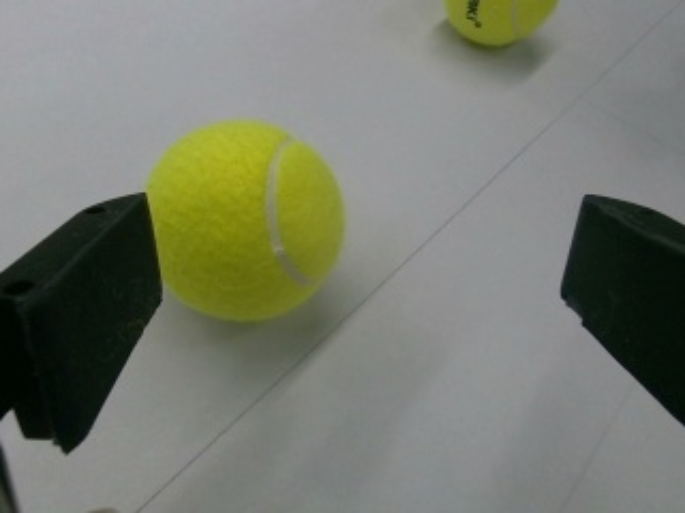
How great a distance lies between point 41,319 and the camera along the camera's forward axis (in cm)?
6.1

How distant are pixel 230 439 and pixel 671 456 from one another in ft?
0.479

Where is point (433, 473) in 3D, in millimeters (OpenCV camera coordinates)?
(29, 69, 147)

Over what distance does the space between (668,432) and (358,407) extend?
10.7 centimetres

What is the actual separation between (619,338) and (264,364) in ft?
0.370

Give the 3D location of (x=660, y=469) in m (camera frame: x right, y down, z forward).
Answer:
(0.104, 0.070, 0.154)

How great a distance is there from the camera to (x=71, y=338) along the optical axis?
66 millimetres

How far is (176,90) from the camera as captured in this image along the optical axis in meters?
0.241

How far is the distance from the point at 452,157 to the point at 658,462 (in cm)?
14.7

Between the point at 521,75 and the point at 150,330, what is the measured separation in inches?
9.54

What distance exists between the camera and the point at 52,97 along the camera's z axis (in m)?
0.232

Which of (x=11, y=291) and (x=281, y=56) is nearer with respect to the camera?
(x=11, y=291)

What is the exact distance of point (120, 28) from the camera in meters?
0.270

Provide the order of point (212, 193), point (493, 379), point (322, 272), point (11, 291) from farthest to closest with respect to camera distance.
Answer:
point (493, 379)
point (322, 272)
point (212, 193)
point (11, 291)

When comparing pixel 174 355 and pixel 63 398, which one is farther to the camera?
pixel 174 355

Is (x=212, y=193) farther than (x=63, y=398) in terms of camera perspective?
Yes

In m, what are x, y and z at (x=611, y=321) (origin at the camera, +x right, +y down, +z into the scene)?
(0.049, 0.012, 0.085)

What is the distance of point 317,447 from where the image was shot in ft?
0.487

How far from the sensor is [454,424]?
0.512 feet

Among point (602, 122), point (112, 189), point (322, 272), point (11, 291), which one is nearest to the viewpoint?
point (11, 291)

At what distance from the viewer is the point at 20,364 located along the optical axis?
0.202 ft

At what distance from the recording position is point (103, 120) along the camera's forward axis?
8.87 inches

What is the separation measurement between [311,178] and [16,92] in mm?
194
